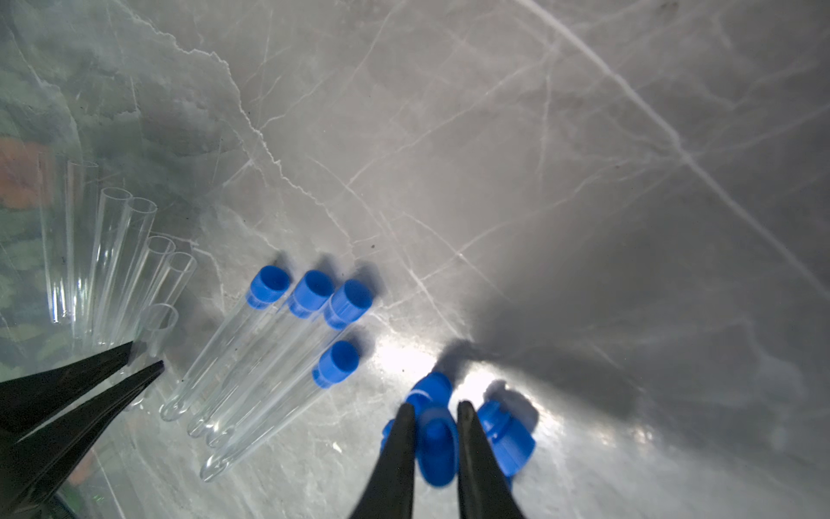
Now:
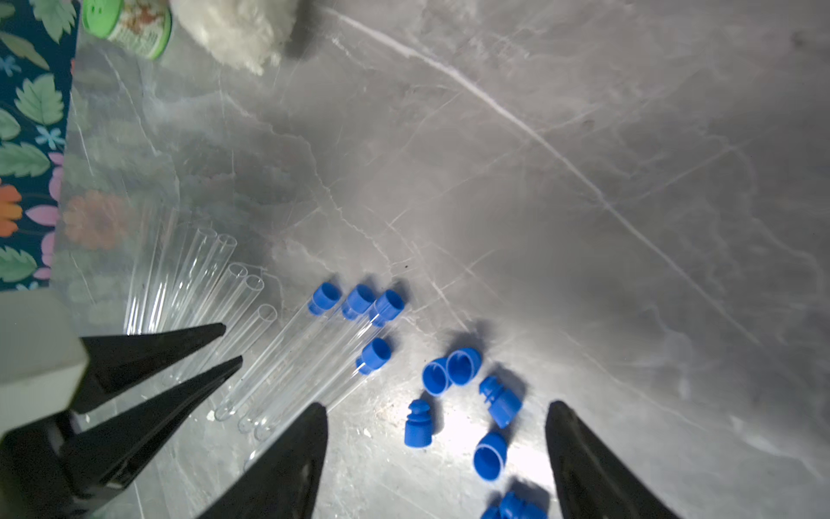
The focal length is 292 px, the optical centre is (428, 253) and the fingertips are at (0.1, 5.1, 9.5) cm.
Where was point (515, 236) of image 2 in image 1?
[532, 209]
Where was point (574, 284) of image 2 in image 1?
[619, 281]
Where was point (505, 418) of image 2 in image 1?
[514, 466]
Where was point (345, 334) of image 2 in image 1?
[300, 334]
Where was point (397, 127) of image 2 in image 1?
[348, 31]
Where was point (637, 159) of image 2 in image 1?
[752, 74]
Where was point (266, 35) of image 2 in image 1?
out of view
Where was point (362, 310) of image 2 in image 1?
[316, 307]
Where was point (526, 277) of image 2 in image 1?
[545, 268]
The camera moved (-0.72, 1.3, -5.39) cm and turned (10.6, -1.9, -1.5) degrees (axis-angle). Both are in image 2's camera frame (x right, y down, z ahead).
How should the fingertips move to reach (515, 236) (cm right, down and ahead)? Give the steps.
Same point in image 1: (532, 209)
Lens distortion: small
With the camera's turn undone = (532, 209) rotated by (-10.6, 1.9, 1.5) degrees = (542, 266)
Shift in y = 266 - 236 = 30 px
Pixels from centre = 266 - 253 = 13 px
Depth = (focal length × move down - pixels from centre × move ahead) / shift = (292 × 1.3 - 13 × (-5.39)) / 30 = (379.6 - (-70.07)) / 30 = 449.67 / 30 = 15.0 cm
Right of the camera = (x - centre x) × depth / focal length = (515 - 428) × 15.0 / 292 = 4.5 cm
Down from the camera = (y - centre y) × depth / focal length = (236 - 253) × 15.0 / 292 = -0.9 cm
From the fingertips = (right, down, depth) - fingertips = (4.5, -0.9, 15.0) - (0.1, 5.1, 9.5) = (4.4, -6.0, 5.5) cm
Between the fingers? no
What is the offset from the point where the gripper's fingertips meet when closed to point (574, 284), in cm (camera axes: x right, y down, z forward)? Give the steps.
Same point in image 1: (619, 281)
Lens distortion: small
With the camera's turn undone = (619, 281) rotated by (-10.6, 1.9, 1.5) degrees = (639, 344)
Shift in x = 639 - 574 = 65 px
Pixels from centre = 639 - 428 = 211 px
Depth = (focal length × move right - pixels from centre × move ahead) / shift = (292 × (-0.72) - 211 × (-5.39)) / 65 = (-210.24 - (-1137.29)) / 65 = 927.05 / 65 = 14.3 cm
Right of the camera = (x - centre x) × depth / focal length = (574 - 428) × 14.3 / 292 = 7.2 cm
Down from the camera = (y - centre y) × depth / focal length = (284 - 253) × 14.3 / 292 = 1.5 cm
From the fingertips = (right, down, depth) - fingertips = (7.2, 1.5, 14.3) - (0.1, 5.1, 9.5) = (7.1, -3.6, 4.8) cm
Between the fingers? no
